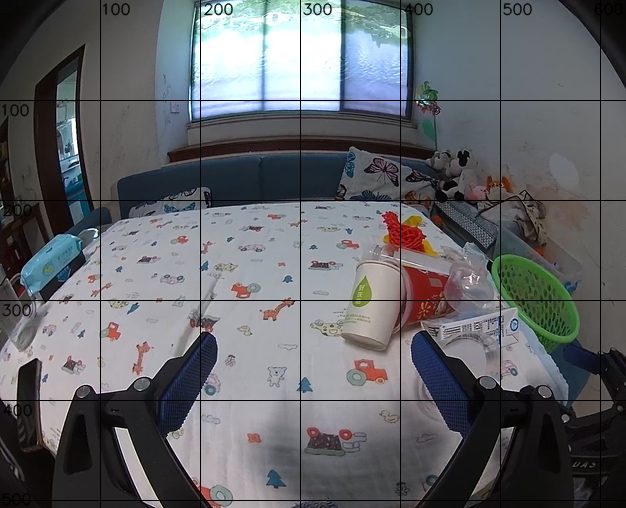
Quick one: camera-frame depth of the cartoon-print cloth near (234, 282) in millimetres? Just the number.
371

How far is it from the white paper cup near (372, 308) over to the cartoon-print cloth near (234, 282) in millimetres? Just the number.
228

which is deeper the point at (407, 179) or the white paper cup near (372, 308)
point at (407, 179)

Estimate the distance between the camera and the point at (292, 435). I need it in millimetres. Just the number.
180

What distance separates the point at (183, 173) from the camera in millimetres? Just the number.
1248

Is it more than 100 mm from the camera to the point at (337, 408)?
Yes.

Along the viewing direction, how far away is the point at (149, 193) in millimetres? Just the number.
1254

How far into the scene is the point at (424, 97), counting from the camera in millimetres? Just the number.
1193

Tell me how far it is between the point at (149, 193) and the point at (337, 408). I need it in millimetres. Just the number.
1621

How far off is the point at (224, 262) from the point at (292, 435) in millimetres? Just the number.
319

